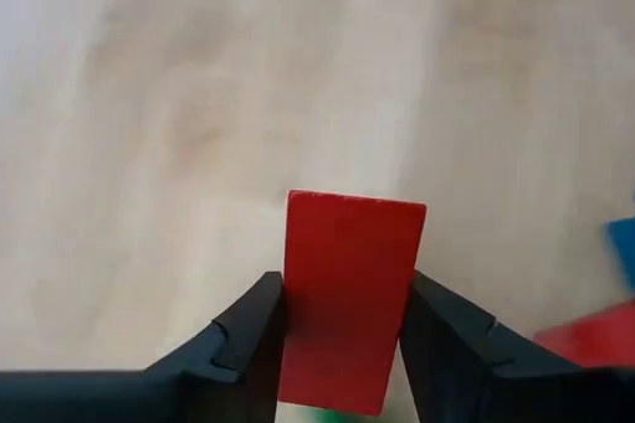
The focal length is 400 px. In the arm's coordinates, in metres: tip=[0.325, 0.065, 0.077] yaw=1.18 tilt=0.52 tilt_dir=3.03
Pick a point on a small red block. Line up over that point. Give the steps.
Small red block: pixel (347, 298)
Where the gripper would land: (334, 297)
Offset right in the picture ≈ 0.004 m
Offset up in the picture ≈ 0.001 m
Picture right, in the arm's axes = (cos(yaw), sin(yaw)) = (cos(1.18), sin(1.18)) = (0.381, 0.925)
Picture up, in the arm's axes = (-sin(yaw), cos(yaw)) = (-0.925, 0.381)
Move = offset right · picture right + offset up · picture up = 0.004 · (0.381, 0.925) + 0.001 · (-0.925, 0.381) = (0.001, 0.004) m
Goal = tip + move = (0.325, 0.065) + (0.001, 0.004) = (0.326, 0.069) m
Length of the move = √(0.001² + 0.004²) = 0.004 m
Lined up before moving (within 0.02 m)? 0.004 < 0.02, so yes
